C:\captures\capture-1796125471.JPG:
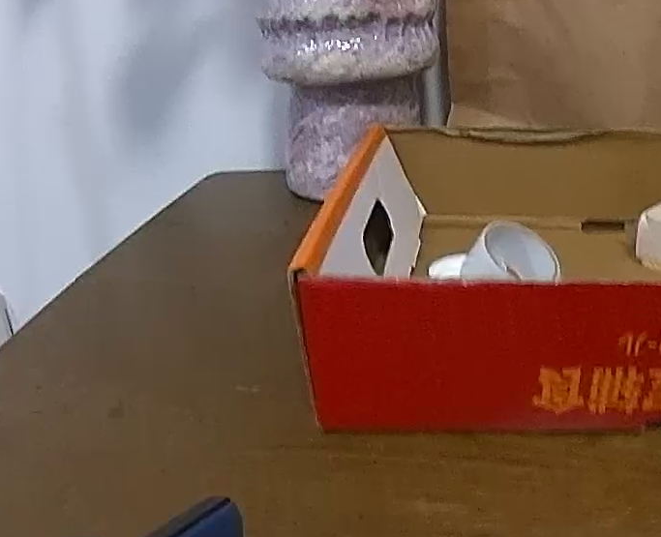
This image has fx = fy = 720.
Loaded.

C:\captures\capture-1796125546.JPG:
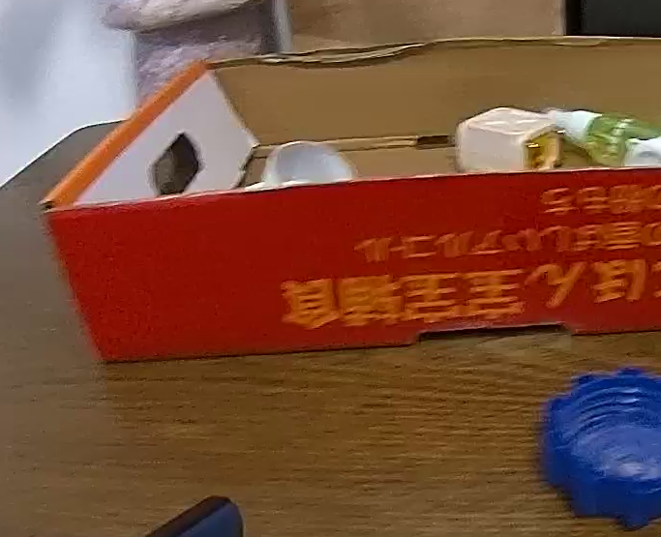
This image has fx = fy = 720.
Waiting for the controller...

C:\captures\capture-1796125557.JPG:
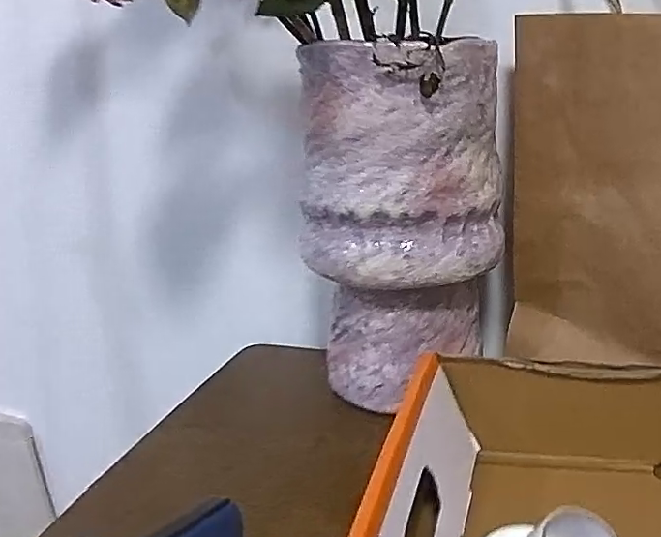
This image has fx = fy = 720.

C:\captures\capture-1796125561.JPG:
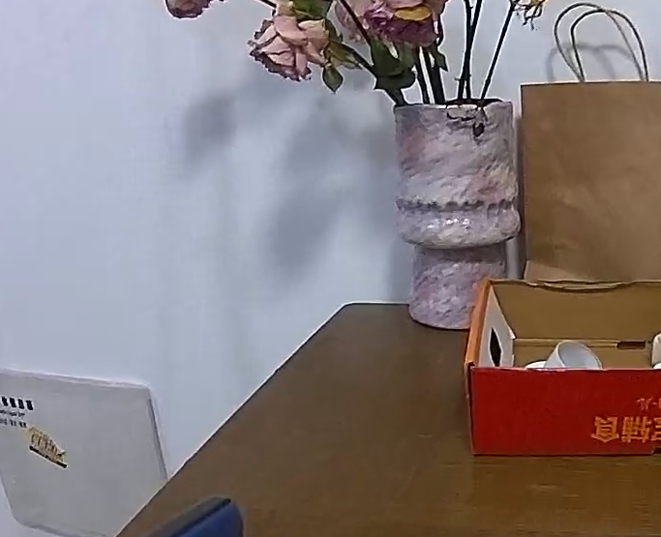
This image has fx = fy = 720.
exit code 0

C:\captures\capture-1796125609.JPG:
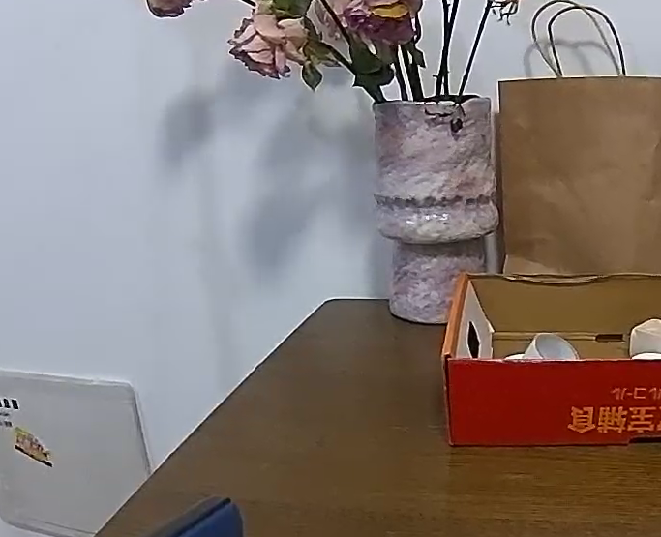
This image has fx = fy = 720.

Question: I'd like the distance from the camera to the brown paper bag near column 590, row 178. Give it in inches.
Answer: approx. 29 in

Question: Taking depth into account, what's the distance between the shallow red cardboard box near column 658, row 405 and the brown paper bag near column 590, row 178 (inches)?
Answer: approx. 13 in

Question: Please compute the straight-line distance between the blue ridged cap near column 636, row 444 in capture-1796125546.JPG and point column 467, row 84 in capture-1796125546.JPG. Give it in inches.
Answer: approx. 12 in

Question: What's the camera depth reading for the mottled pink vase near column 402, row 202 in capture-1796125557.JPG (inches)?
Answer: approx. 16 in

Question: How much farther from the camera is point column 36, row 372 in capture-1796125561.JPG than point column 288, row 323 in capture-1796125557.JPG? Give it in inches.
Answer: 22 in

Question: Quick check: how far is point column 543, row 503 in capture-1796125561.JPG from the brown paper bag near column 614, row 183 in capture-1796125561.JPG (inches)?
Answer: approx. 16 in

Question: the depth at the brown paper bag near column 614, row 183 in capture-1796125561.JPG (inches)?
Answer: approx. 28 in

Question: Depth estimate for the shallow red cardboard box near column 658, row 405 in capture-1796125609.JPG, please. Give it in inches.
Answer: approx. 18 in

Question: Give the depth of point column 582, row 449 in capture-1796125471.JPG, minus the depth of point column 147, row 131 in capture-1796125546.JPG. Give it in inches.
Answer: -4 in

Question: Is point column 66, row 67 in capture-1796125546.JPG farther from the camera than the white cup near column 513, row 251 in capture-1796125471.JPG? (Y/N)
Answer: Y

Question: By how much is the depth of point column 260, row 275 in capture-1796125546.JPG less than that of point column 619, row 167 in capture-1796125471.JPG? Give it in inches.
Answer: 7 in

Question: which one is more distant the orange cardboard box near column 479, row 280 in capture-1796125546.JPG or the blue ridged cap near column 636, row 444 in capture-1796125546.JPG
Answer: the orange cardboard box

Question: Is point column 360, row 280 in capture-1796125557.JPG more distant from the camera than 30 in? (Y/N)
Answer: N

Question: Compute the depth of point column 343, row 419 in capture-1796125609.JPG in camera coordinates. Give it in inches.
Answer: approx. 23 in

